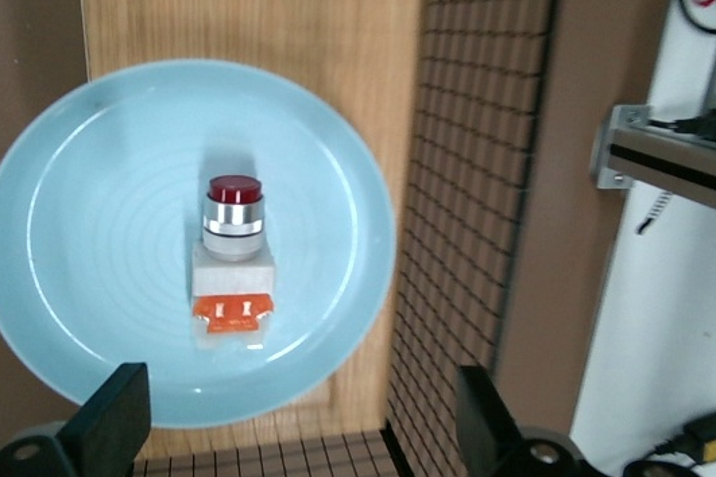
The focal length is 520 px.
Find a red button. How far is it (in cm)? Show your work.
Position in the image: (231, 190)
Endpoints: (209, 189), (260, 189)
Size in the image = 260 - 209 = 51 px
True size: about 2.2 cm
Distance = focal length * true size / size in the image = 520 * 2.2 / 51 = 22.4 cm
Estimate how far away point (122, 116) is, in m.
0.221
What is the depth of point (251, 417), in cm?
27.0
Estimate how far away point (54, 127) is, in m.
0.209
